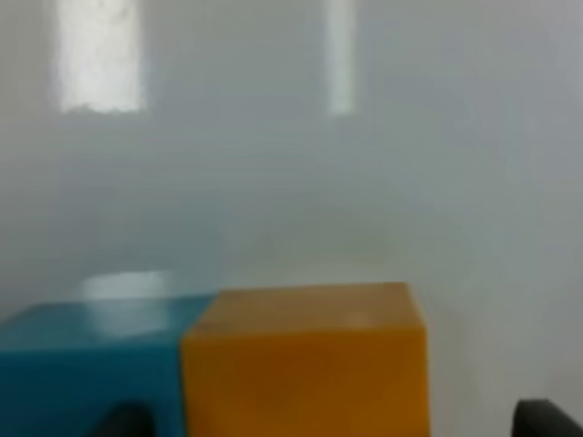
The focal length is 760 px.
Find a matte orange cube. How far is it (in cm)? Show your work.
Pixel: (306, 382)
Edge pixels: (188, 430), (427, 419)
Apparent size = √((427 − 188)² + (430 − 419)²) = 239 px
Physical size ≈ 3.9 cm
Depth = focal length × physical size ÷ apparent size = 760 × 3.9 ÷ 239 = 12.4 cm
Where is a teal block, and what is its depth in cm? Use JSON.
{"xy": [28, 387], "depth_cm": 12.3}
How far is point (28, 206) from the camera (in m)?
0.163
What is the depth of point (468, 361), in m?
0.167
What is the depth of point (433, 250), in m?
0.163
